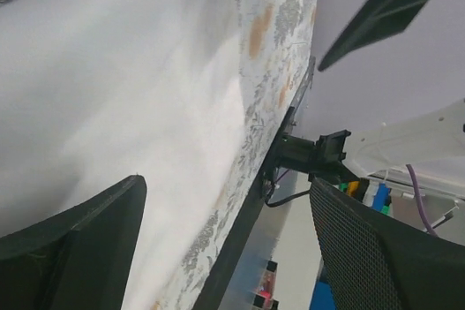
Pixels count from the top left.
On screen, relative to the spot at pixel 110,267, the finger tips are higher.
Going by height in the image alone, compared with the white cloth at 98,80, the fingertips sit lower.
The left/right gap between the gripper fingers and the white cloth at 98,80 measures 6.1 cm left.
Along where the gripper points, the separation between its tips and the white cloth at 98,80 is 4.7 cm.
